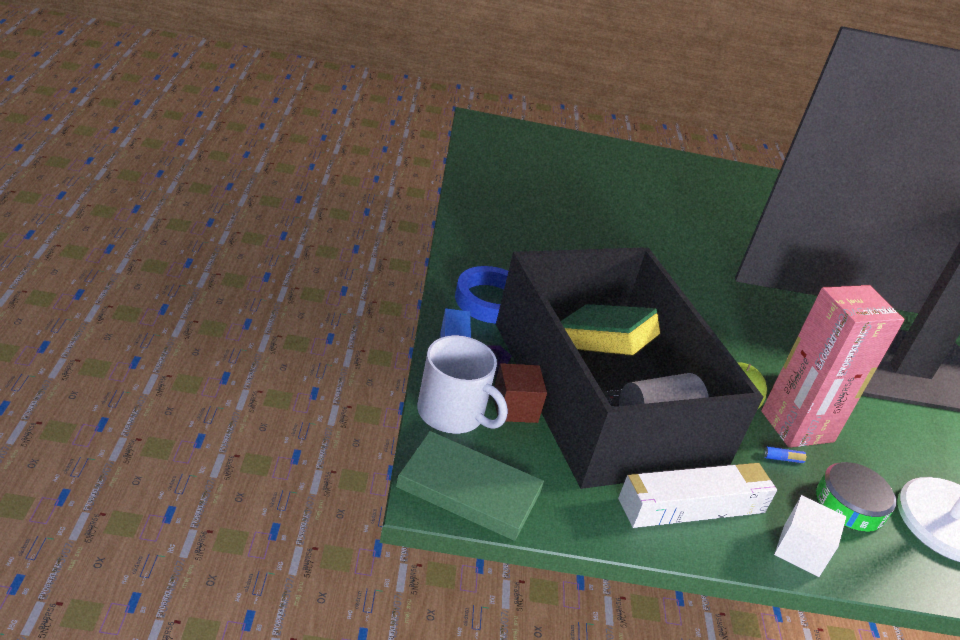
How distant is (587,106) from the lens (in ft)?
12.480

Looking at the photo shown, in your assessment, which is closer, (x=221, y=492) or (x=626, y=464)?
(x=626, y=464)

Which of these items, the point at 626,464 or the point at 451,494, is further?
the point at 626,464

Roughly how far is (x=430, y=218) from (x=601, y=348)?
1.796m

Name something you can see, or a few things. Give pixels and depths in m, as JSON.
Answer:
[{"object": "can", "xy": [856, 495], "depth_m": 1.115}, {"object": "mug", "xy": [459, 396], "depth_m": 1.089}]

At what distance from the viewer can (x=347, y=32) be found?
11.939 feet

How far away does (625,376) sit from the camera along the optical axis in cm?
126.3

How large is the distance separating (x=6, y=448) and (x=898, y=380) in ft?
5.475

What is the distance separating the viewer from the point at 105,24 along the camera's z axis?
3.600 metres

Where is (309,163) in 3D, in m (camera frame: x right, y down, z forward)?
(-0.545, -0.500, 3.063)

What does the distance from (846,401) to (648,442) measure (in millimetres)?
290

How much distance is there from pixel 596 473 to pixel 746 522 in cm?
18.4

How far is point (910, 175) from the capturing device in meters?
1.211

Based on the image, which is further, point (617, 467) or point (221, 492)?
point (221, 492)

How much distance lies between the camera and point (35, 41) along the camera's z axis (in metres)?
3.386

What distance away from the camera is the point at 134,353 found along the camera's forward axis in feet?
7.313

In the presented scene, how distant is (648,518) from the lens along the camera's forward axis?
3.460 ft

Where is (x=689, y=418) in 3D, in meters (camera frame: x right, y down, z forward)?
(0.234, 0.110, 1.072)
